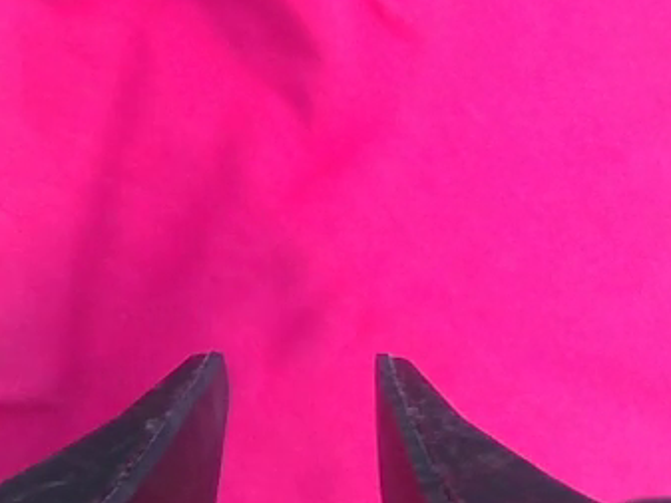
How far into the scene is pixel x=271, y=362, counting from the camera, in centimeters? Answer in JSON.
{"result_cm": 19.9}

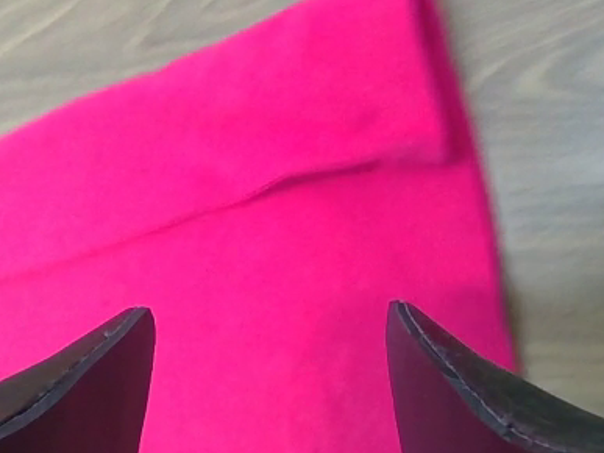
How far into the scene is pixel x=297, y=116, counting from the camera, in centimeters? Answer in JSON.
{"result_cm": 23.8}

